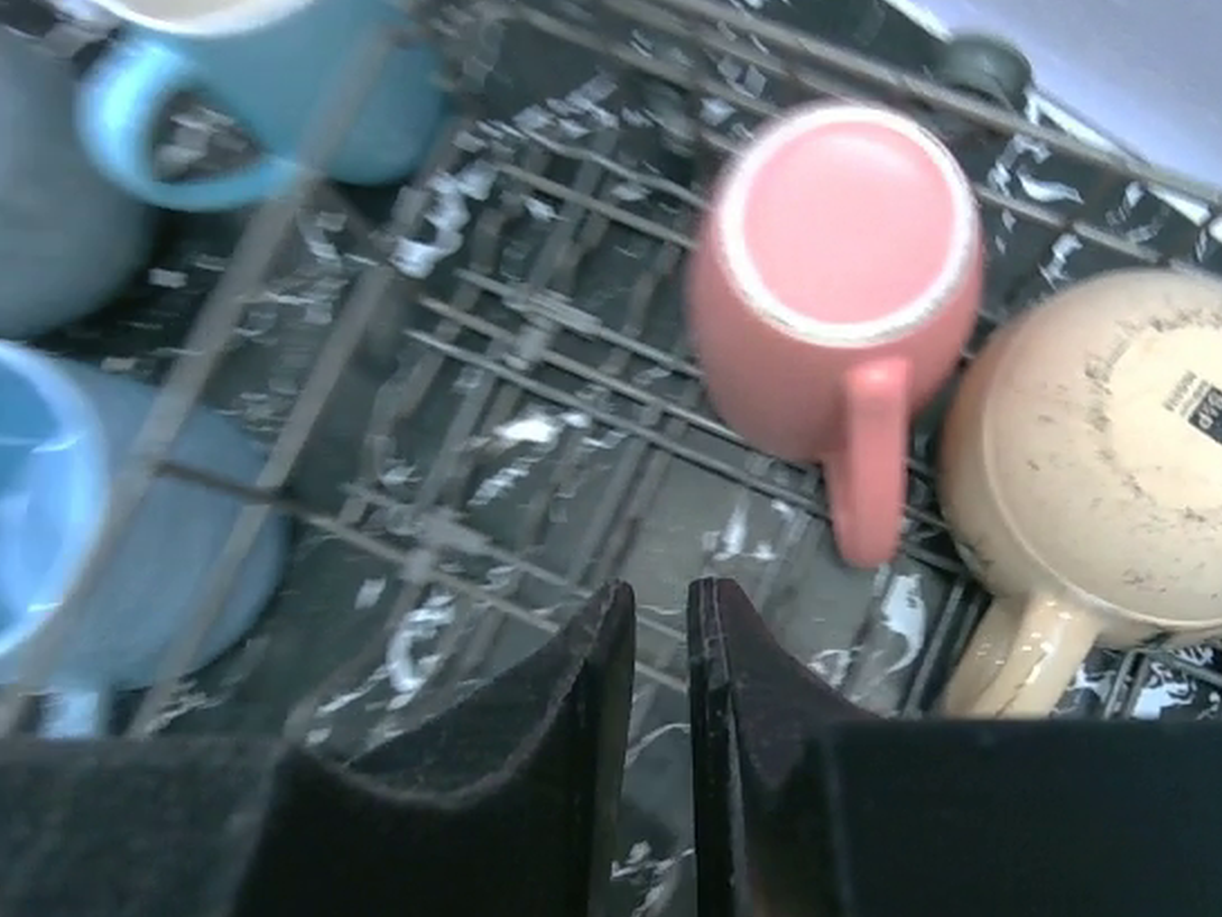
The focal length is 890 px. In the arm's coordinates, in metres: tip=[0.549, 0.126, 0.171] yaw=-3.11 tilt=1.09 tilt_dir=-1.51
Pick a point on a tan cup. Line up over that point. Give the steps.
Tan cup: pixel (1149, 474)
Where the gripper would land: (698, 635)
Offset right in the image ≈ 0.107 m
Offset up in the image ≈ 0.031 m
Image right, in the arm's axes = (cos(yaw), sin(yaw)) = (cos(-3.11), sin(-3.11)) = (-1.000, -0.032)
Image up, in the arm's axes = (-sin(yaw), cos(yaw)) = (0.032, -1.000)
Move = offset right · image right + offset up · image up = 0.107 · (-1.000, -0.032) + 0.031 · (0.032, -1.000) = (-0.106, -0.034) m
Goal = tip + move = (0.549, 0.126) + (-0.106, -0.034) = (0.443, 0.092) m
Distance to move = √((-0.106)² + (-0.034)²) = 0.111 m
Lined up before the move (within 0.02 m)? 0.111 ≥ 0.02, so no
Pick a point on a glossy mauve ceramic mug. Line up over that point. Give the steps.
Glossy mauve ceramic mug: pixel (835, 272)
Where the gripper would land: (698, 635)
Offset right in the image ≈ 0.035 m
Offset up in the image ≈ 0.075 m
Image right, in the arm's axes = (cos(yaw), sin(yaw)) = (cos(-3.11), sin(-3.11)) = (-1.000, -0.032)
Image up, in the arm's axes = (-sin(yaw), cos(yaw)) = (0.032, -1.000)
Move = offset right · image right + offset up · image up = 0.035 · (-1.000, -0.032) + 0.075 · (0.032, -1.000) = (-0.033, -0.076) m
Goal = tip + move = (0.549, 0.126) + (-0.033, -0.076) = (0.516, 0.050) m
Distance to move = √((-0.033)² + (-0.076)²) = 0.083 m
Lined up before the move (within 0.02 m)? 0.083 ≥ 0.02, so no
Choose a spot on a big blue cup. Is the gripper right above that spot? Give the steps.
Big blue cup: pixel (256, 28)
Where the gripper would land: (698, 635)
Offset right in the image ≈ -0.110 m
Offset up in the image ≈ 0.152 m
Image right, in the arm's axes = (cos(yaw), sin(yaw)) = (cos(-3.11), sin(-3.11)) = (-1.000, -0.032)
Image up, in the arm's axes = (-sin(yaw), cos(yaw)) = (0.032, -1.000)
Move = offset right · image right + offset up · image up = -0.110 · (-1.000, -0.032) + 0.152 · (0.032, -1.000) = (0.115, -0.148) m
Goal = tip + move = (0.549, 0.126) + (0.115, -0.148) = (0.664, -0.022) m
Distance to move = √(0.115² + (-0.148)²) = 0.187 m
Lined up (within 0.02 m)? 0.187 ≥ 0.02, so no
